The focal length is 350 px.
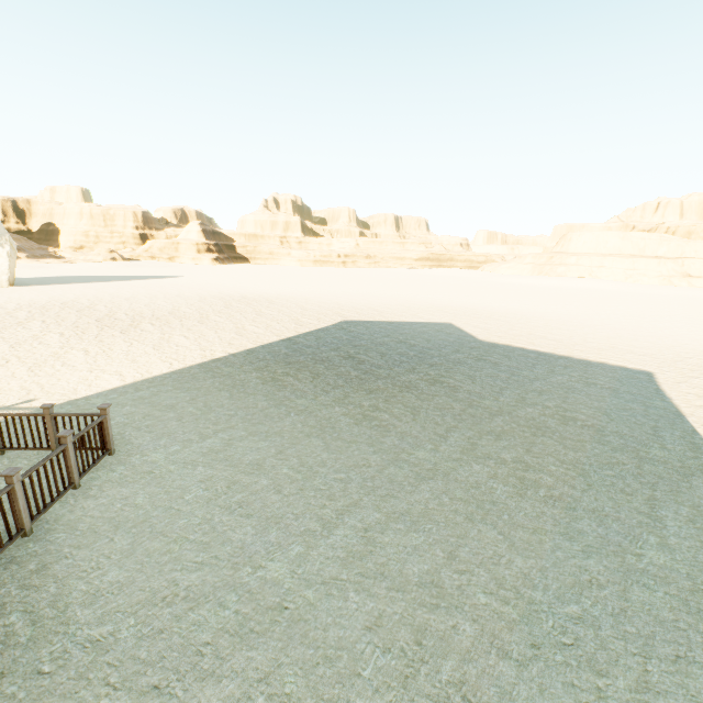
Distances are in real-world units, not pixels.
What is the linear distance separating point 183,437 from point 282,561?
405 centimetres

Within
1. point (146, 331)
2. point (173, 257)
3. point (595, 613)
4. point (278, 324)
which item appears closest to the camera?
point (595, 613)

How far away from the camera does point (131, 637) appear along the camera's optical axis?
3648 mm

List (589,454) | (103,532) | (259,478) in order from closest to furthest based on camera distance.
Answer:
1. (103,532)
2. (259,478)
3. (589,454)

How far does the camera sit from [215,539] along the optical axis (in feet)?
16.1

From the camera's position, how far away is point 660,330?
22.2m

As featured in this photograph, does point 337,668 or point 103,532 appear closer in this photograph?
point 337,668

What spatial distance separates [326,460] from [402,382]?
498 cm

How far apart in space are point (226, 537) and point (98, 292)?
103 feet

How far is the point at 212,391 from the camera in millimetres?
9953

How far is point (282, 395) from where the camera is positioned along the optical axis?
32.3 ft

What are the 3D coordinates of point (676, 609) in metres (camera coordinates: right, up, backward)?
(3.86, -3.07, -4.18)

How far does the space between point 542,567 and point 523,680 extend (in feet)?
5.14

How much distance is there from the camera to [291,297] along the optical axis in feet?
101

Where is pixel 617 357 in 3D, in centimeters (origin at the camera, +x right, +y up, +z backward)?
(1158, -26, -1528)

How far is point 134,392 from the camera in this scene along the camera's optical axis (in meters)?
9.67

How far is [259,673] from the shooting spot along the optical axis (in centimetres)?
338

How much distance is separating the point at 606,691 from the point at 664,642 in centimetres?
106

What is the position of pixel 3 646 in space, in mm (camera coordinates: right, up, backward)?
(-3487, -2958, -3525)

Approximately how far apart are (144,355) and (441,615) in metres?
12.8

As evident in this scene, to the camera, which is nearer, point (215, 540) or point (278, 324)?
point (215, 540)

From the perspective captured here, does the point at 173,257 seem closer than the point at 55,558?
No

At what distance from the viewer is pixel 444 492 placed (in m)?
6.09
